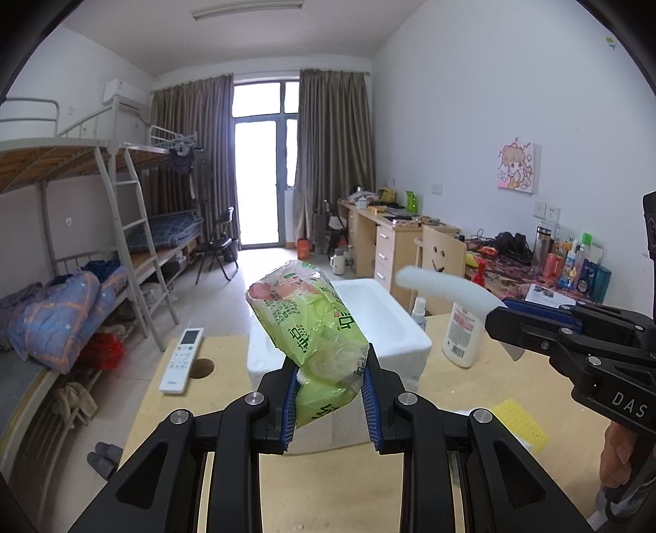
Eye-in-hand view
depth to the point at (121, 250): 1183 mm
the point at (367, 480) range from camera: 230 mm
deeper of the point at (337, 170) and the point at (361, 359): the point at (337, 170)
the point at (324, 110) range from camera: 2883 mm
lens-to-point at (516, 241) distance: 1005 mm
